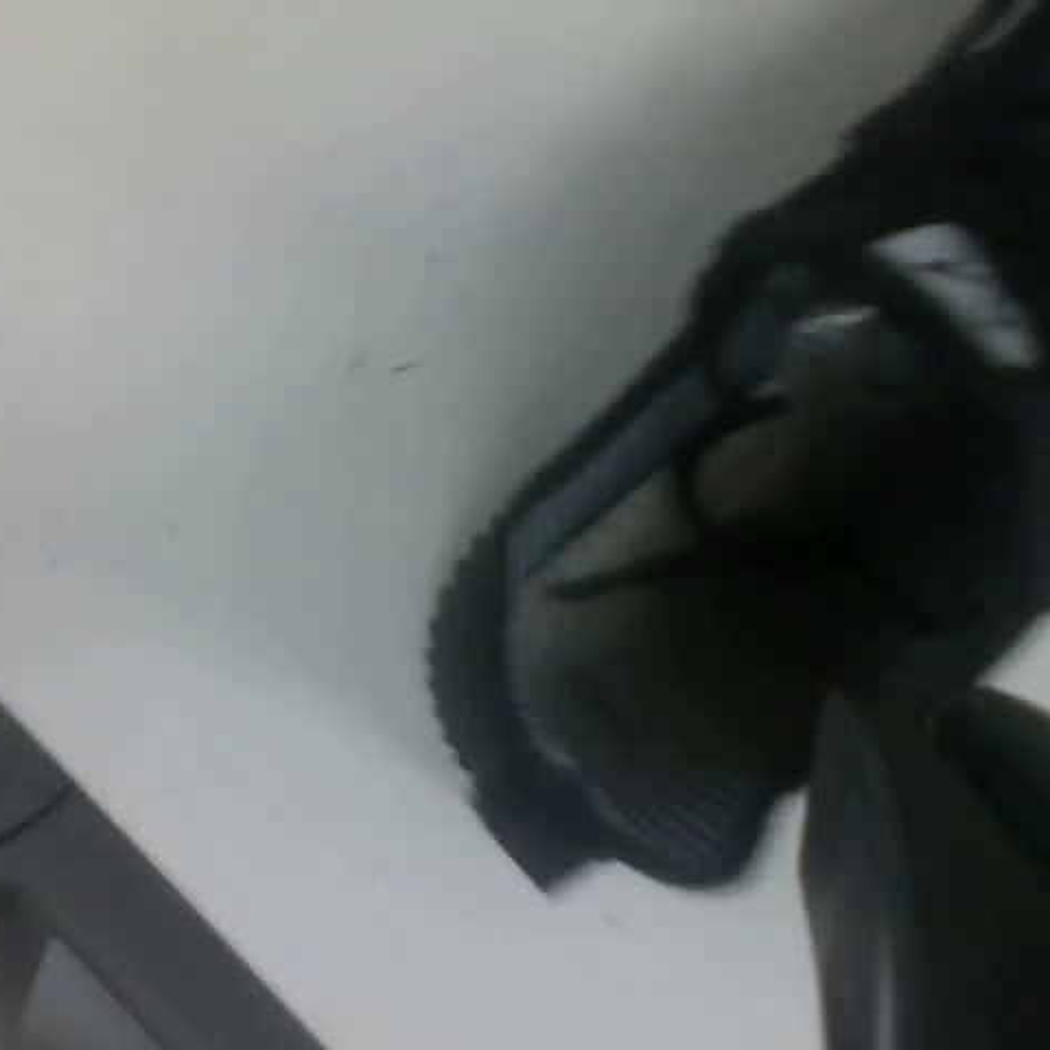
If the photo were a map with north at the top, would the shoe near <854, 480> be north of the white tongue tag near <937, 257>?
No

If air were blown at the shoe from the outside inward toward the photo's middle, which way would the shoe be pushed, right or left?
Left

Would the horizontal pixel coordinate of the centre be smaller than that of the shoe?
Yes

